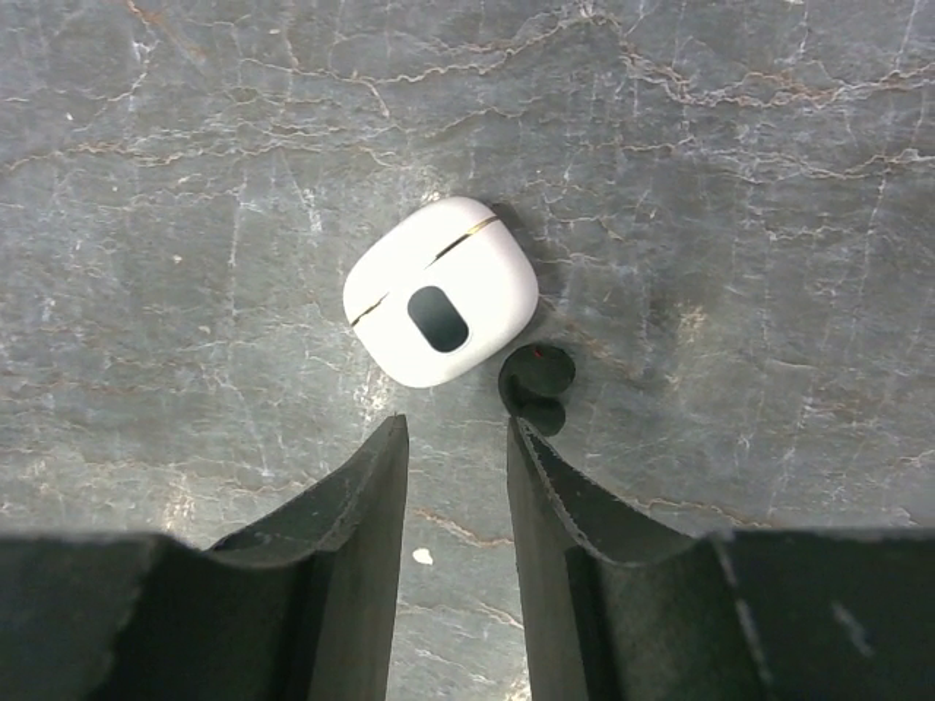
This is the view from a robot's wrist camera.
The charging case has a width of 5.2 cm.
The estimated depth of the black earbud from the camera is 16.8 cm.
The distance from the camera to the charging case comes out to 15.3 cm.
